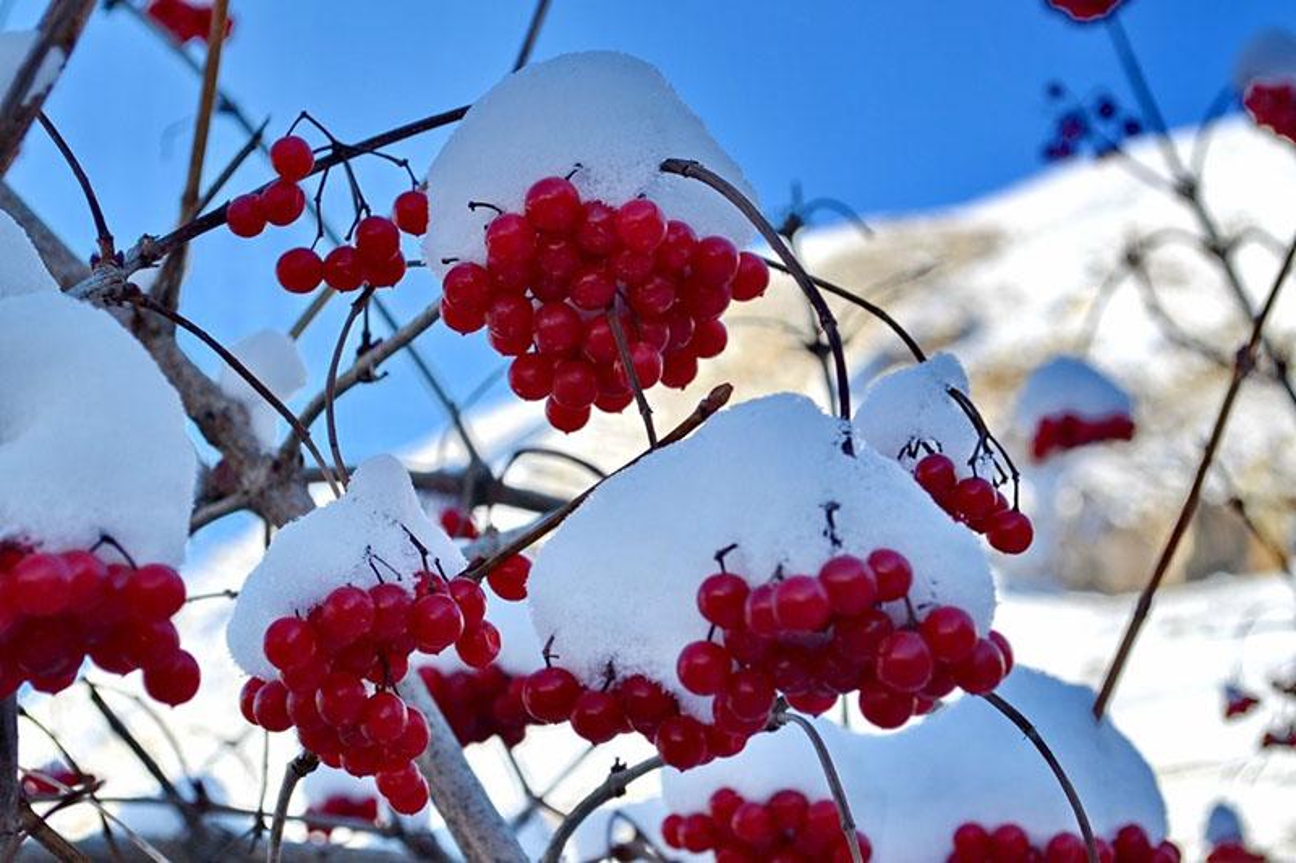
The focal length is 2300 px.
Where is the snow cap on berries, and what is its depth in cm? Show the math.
Location: (747, 510)
Edges: (530, 588), (922, 491)
Size in the image = √((922 − 530)² + (588 − 491)²) = 404 px
Real size ≈ 6.1 cm
Depth = focal length × real size ÷ size in the image = 2300 × 6.1 ÷ 404 = 34.7 cm
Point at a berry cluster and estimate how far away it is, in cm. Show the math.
Location: (784, 661)
Edges: (527, 709), (993, 632)
Size in the image = √((993 − 527)² + (709 − 632)²) = 472 px
Real size ≈ 6.9 cm
Depth = focal length × real size ÷ size in the image = 2300 × 6.9 ÷ 472 = 33.6 cm
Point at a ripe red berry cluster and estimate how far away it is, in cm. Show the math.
Location: (596, 284)
Edges: (441, 303), (765, 287)
Size in the image = √((765 − 441)² + (303 − 287)²) = 324 px
Real size ≈ 5.4 cm
Depth = focal length × real size ÷ size in the image = 2300 × 5.4 ÷ 324 = 38.3 cm
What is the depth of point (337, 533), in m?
0.357
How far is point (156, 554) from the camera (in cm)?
31.3
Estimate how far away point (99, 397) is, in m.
0.315
